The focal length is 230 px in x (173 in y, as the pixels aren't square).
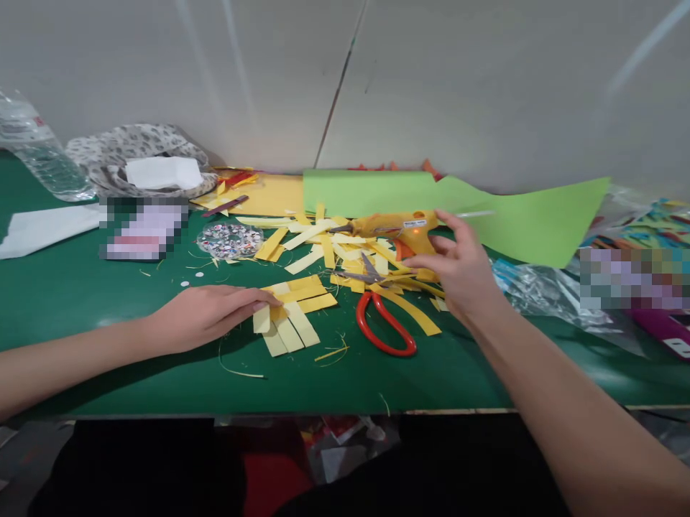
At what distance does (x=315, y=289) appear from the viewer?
11.90 inches

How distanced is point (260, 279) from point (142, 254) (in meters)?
0.170

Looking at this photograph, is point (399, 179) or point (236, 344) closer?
point (236, 344)

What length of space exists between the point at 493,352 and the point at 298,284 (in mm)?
202

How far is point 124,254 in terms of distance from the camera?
24.4 cm

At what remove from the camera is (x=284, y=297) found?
0.281m

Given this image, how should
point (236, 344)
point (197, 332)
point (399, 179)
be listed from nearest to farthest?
point (197, 332) → point (236, 344) → point (399, 179)

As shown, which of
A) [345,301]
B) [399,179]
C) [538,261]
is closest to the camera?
[345,301]

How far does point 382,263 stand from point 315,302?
14.9cm

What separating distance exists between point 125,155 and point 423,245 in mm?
535

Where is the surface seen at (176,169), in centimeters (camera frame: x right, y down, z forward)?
(-31.3, -22.4, 35.8)

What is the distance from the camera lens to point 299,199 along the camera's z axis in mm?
459

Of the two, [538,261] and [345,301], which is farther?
[538,261]

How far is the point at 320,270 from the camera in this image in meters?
0.334

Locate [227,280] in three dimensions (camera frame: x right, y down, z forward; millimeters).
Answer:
(-154, 40, 273)

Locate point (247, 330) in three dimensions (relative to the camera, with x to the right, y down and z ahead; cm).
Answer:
(-10.9, 10.8, 23.6)

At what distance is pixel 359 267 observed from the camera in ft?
1.164

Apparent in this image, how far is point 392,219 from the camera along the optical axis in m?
0.257

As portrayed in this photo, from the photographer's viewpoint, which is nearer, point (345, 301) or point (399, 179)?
point (345, 301)

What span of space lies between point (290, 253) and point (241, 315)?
0.155m

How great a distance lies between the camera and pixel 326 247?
352mm

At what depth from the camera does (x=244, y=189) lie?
0.437 meters

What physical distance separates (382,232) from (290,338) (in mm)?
180
